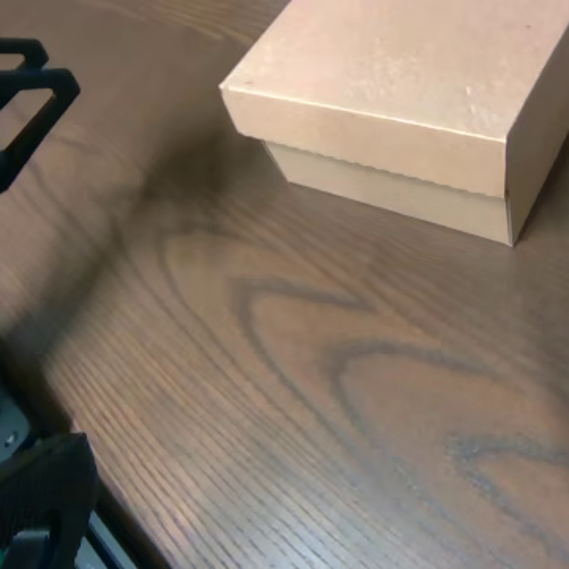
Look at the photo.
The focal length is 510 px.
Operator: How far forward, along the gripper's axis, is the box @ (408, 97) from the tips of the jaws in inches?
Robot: 8.8
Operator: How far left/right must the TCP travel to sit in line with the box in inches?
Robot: 1.5 right
